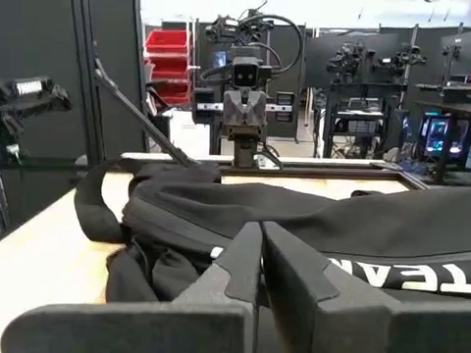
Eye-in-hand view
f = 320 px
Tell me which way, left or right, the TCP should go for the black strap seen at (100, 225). Looks like left.
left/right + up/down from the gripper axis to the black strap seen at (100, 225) The gripper should go 17.6 cm left and 14.1 cm down.
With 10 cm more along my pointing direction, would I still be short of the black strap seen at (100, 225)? Yes
